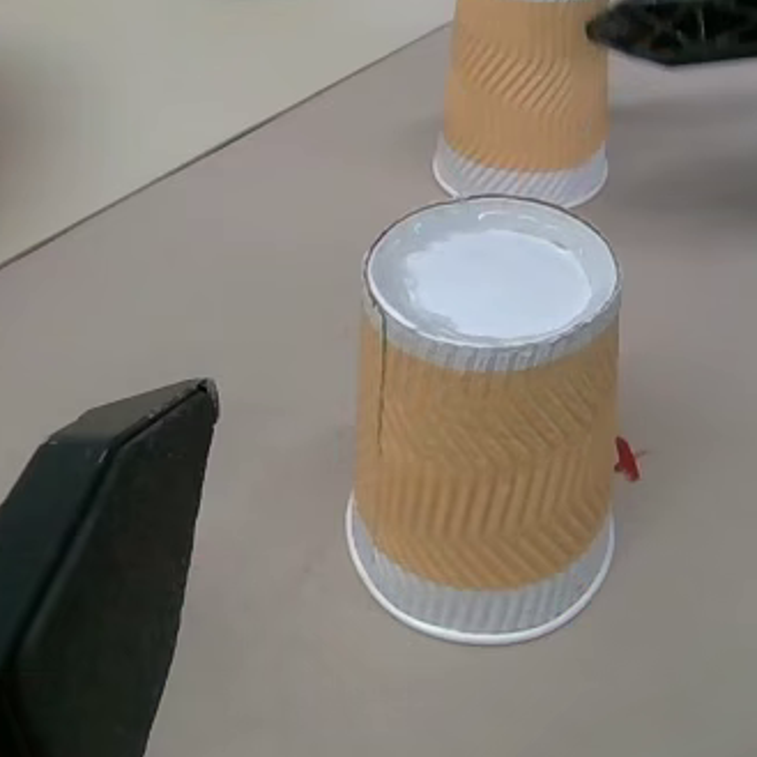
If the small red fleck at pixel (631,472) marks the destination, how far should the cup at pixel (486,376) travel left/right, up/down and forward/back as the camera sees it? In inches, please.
Right: 1.7 inches; down: 1.1 inches; forward: 3.2 inches.
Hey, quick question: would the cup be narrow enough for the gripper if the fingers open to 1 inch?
No.
